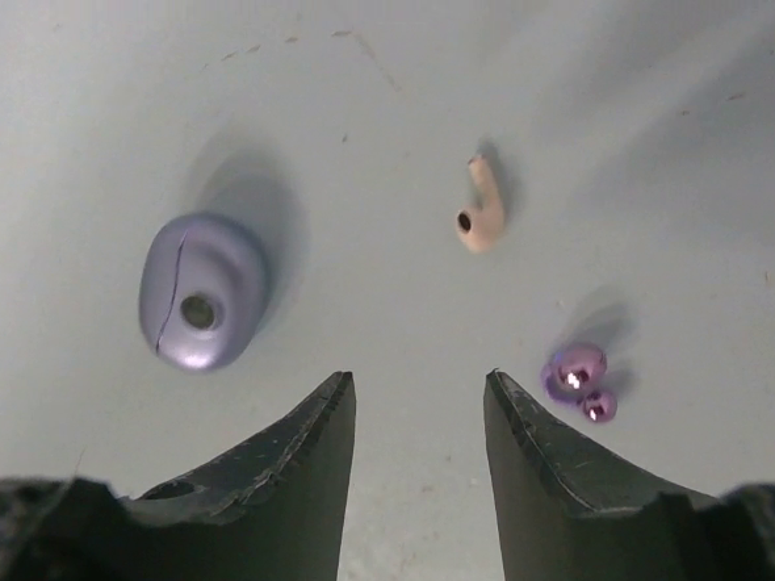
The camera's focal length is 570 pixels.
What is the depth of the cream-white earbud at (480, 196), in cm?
19.0
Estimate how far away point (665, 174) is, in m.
0.178
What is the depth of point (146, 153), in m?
0.228
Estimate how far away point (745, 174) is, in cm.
17.2
